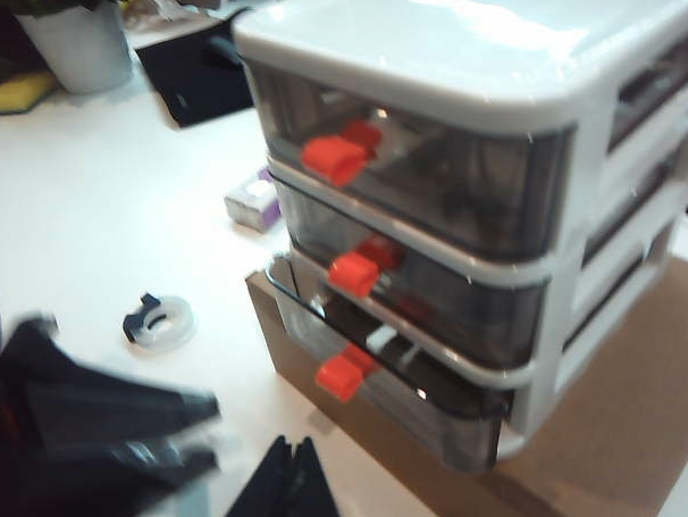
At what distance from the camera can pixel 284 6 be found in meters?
0.20

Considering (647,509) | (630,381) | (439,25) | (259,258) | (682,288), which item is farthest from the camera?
(259,258)

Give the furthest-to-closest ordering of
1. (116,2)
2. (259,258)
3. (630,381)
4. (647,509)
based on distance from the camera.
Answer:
(116,2), (259,258), (630,381), (647,509)

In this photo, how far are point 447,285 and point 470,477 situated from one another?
0.350 feet

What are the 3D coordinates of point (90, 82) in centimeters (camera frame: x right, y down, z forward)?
(-41.9, -29.1, 85.7)

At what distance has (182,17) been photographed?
114.6 cm

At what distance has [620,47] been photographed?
5.28 inches

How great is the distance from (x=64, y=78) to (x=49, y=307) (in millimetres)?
555

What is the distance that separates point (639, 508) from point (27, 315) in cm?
48.0

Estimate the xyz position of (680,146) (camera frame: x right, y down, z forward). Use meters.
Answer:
(0.146, -0.049, 0.225)

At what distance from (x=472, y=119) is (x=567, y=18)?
0.06 meters

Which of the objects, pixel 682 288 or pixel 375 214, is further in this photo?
pixel 682 288

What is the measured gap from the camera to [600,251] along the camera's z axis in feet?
0.68

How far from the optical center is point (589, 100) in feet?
0.41

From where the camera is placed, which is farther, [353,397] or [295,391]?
[295,391]

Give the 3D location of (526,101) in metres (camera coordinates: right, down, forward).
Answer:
(0.042, -0.037, 0.121)

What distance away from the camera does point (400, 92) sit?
14.2 cm

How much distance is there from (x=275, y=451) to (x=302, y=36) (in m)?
0.13

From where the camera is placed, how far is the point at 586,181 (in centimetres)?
14.3

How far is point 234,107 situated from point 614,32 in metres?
0.66

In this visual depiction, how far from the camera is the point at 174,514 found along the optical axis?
1.019 feet

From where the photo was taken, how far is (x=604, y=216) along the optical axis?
0.17 m

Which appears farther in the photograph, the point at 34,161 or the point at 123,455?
the point at 34,161
